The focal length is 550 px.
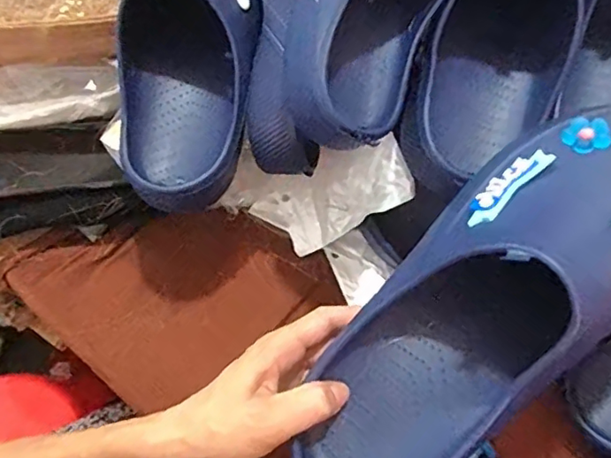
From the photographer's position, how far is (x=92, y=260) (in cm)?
52.3

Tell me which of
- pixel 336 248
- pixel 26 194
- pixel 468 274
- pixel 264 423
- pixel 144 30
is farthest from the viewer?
pixel 336 248

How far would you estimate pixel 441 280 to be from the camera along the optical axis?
35.3 centimetres

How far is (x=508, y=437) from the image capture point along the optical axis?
505 millimetres

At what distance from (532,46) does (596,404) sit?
32.0 cm

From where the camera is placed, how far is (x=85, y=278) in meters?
0.52

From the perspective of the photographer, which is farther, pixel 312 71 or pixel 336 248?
pixel 336 248

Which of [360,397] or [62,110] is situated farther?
[62,110]

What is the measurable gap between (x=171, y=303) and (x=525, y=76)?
0.37 meters

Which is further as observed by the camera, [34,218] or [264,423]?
[34,218]

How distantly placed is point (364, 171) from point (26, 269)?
329 millimetres

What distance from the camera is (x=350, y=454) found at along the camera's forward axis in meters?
0.34

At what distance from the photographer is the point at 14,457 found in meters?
0.35

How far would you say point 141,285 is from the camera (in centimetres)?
52.7

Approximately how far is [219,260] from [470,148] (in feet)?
0.83

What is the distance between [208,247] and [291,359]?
8.46 inches

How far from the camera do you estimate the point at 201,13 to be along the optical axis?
412 millimetres

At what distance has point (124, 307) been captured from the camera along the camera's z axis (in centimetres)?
52.0

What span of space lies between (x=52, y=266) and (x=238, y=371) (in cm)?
27.1

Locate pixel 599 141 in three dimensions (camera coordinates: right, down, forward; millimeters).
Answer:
(168, -52, 324)

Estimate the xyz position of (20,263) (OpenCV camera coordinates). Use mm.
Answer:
(-272, 32, 518)

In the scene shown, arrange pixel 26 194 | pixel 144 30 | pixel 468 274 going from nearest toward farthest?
pixel 468 274 < pixel 144 30 < pixel 26 194

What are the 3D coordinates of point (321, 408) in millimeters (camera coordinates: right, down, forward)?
(8, 97, 322)
